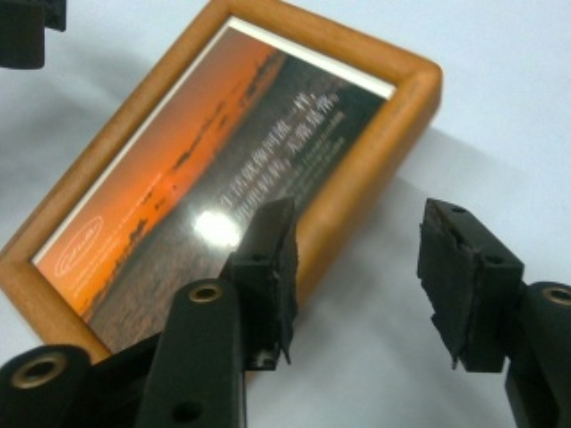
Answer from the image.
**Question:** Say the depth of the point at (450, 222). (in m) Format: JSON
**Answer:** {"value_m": 0.084}

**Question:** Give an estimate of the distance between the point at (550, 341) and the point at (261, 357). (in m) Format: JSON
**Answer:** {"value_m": 0.050}

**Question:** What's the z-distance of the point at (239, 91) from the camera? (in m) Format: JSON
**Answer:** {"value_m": 0.168}

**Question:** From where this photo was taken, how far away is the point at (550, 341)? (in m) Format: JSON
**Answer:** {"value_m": 0.054}

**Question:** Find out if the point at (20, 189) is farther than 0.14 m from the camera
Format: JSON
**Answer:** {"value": true}

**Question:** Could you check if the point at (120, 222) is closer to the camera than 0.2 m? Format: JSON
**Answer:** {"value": true}

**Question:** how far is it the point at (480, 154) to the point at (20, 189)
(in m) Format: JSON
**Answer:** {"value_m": 0.248}

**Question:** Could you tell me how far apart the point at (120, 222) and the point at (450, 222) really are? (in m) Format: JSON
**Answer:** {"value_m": 0.133}

